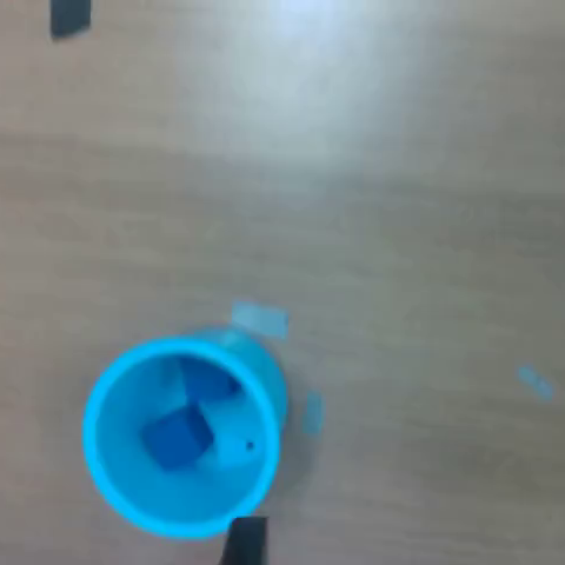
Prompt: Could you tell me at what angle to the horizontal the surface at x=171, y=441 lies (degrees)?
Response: 3

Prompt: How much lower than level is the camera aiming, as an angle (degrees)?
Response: 76

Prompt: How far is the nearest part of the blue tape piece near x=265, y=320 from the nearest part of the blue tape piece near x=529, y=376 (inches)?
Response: 5

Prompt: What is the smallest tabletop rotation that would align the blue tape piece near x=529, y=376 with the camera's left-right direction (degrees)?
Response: 40

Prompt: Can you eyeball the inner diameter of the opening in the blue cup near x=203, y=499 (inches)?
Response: 4

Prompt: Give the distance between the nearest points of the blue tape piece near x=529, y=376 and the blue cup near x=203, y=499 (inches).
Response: 5

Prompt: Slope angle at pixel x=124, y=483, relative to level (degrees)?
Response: 89

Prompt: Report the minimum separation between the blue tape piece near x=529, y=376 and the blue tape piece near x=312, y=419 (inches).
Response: 4

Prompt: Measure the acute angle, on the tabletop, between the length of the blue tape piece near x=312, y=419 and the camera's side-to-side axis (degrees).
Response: 89

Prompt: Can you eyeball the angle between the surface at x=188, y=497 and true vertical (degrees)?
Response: 0

